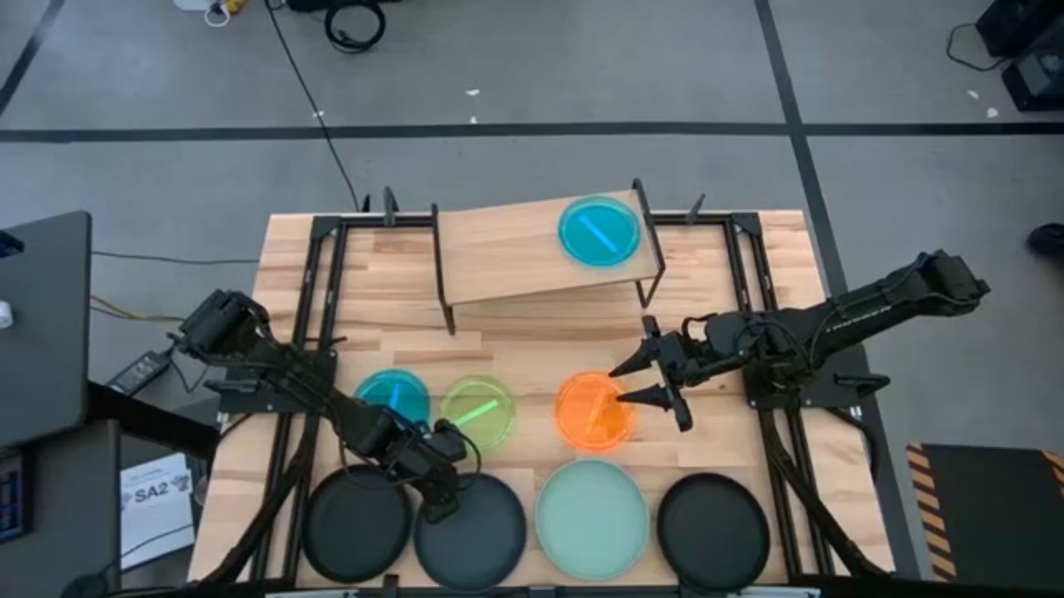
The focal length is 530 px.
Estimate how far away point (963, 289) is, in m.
0.72
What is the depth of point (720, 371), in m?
0.79
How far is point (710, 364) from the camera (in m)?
0.78
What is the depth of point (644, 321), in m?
0.84
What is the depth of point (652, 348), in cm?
82.2
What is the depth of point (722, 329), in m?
0.72
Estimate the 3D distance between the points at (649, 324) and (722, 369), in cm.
12.6
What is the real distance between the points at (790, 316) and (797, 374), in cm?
18.9
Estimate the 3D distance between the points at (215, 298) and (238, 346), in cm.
8.3
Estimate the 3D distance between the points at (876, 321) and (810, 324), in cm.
14.2
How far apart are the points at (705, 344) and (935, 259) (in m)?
0.34
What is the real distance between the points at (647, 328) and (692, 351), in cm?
7.8
